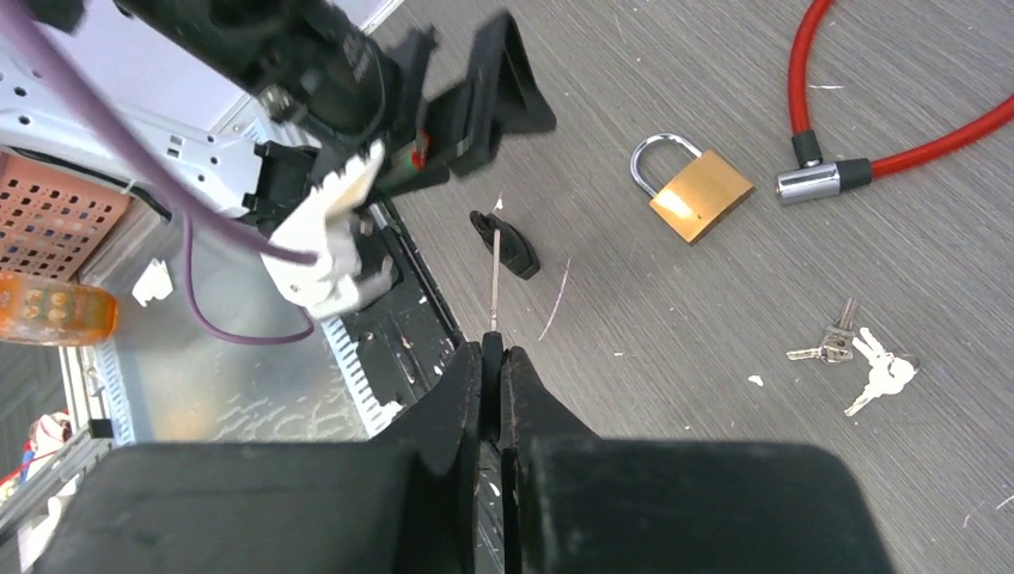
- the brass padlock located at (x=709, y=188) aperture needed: 0.065 meters
